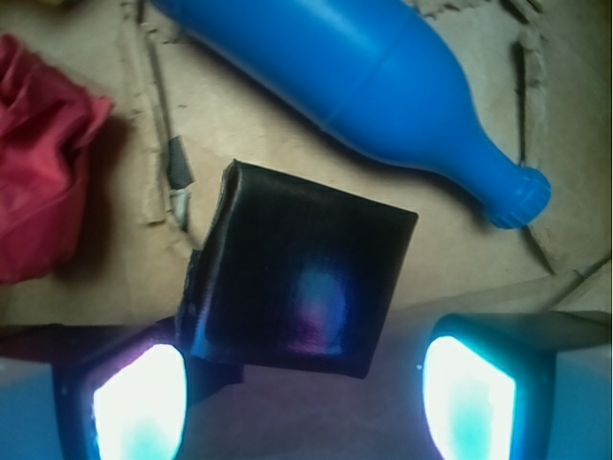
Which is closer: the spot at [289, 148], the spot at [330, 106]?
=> spot at [330, 106]
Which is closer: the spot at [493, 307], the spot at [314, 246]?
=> spot at [314, 246]
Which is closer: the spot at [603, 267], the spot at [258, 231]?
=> spot at [258, 231]
